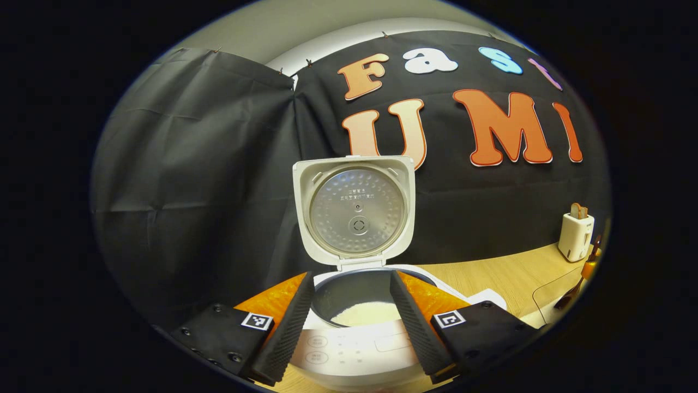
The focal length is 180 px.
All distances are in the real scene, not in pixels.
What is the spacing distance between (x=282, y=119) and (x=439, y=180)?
86.0cm

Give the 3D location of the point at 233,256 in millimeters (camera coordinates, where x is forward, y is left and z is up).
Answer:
(522, 438, -249)

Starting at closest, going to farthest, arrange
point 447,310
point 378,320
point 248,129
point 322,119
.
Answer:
point 447,310 → point 378,320 → point 248,129 → point 322,119

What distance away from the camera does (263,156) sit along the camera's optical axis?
2.318 feet

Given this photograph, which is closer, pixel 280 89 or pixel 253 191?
pixel 253 191

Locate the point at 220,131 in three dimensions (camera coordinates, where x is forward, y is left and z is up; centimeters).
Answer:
(51.2, 51.8, 30.8)

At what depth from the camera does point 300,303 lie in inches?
3.84

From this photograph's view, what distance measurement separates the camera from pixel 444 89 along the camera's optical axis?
0.443 metres

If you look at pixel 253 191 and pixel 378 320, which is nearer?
pixel 378 320

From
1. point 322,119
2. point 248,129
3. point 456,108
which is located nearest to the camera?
point 456,108

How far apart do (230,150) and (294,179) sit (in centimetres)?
46.6

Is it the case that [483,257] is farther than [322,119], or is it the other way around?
[322,119]

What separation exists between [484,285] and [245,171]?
38.20 inches

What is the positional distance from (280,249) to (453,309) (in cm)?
73.9

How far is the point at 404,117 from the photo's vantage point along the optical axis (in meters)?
0.544

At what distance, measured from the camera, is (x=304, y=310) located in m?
0.099

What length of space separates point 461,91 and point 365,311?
799 millimetres

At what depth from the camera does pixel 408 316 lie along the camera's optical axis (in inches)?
3.27

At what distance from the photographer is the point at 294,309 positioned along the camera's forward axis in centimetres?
8.6

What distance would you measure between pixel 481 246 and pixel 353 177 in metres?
0.563

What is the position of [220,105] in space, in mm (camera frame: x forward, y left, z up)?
(504, 567, 465)

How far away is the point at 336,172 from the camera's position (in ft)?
1.096

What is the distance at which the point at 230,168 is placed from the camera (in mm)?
554
